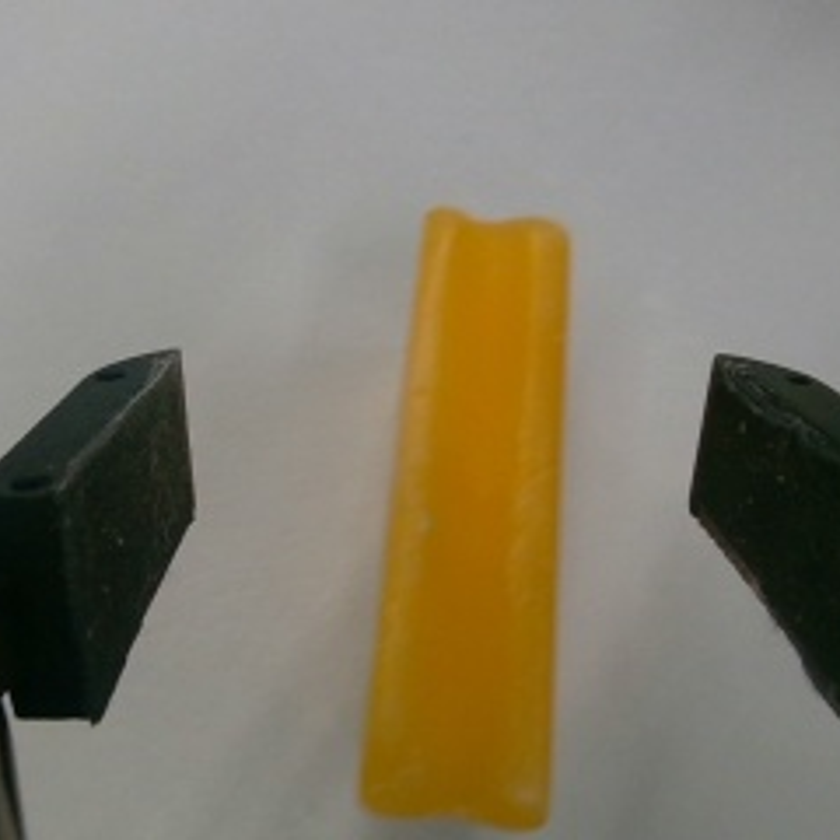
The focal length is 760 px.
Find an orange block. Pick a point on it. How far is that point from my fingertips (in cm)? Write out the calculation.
Where the fingertips would meet: pixel (429, 387), depth ≈ 10.8 cm
Orange block: pixel (463, 656), depth ≈ 12.5 cm
Ahead = object depth − fingertip depth = 12.5 − 10.8 = 1.7 cm
Right of the fingertips ≈ 0.6 cm
Down from the fingertips ≈ 4.3 cm
Total distance = √(ahead² + right² + down²) = √(1.7² + 0.6² + 4.3²) = 4.7 cm
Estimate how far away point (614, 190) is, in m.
0.231
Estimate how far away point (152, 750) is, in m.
0.178
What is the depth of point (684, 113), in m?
0.240
